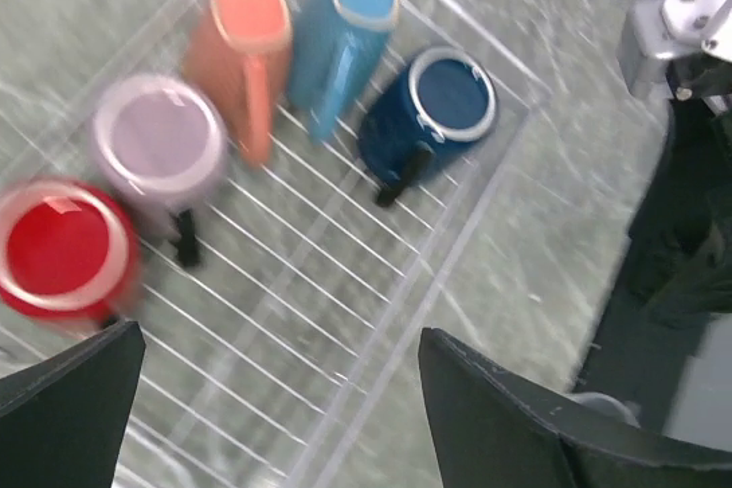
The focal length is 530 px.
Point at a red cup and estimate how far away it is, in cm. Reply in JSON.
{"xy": [55, 241], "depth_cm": 29.4}
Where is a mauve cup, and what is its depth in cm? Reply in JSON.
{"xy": [160, 136], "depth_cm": 32.0}
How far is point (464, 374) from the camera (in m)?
0.108
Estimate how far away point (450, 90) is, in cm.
38.4
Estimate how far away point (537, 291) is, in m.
0.529
